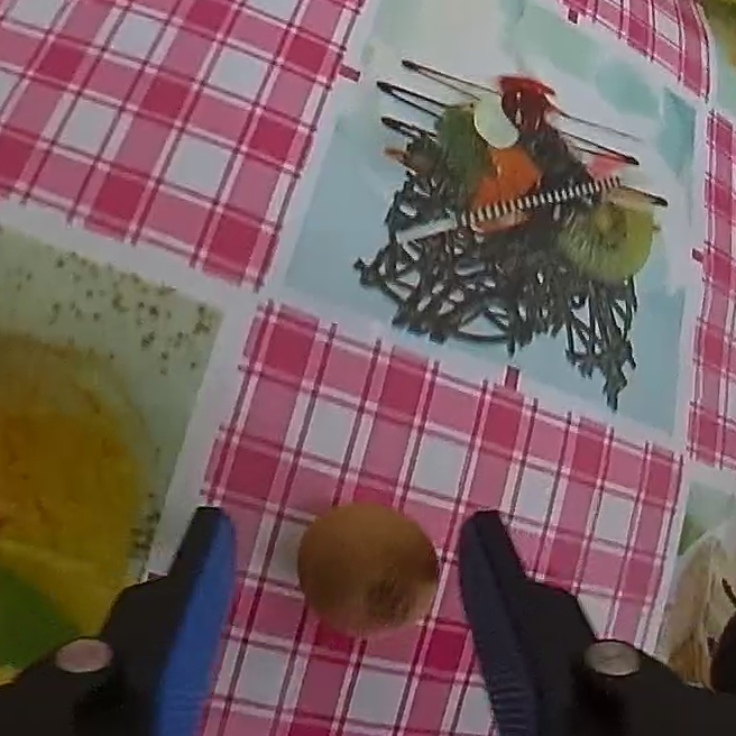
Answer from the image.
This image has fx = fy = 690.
> Does the small brown fruit near [369, 570] measure wider than 0.013 m across?
Yes.
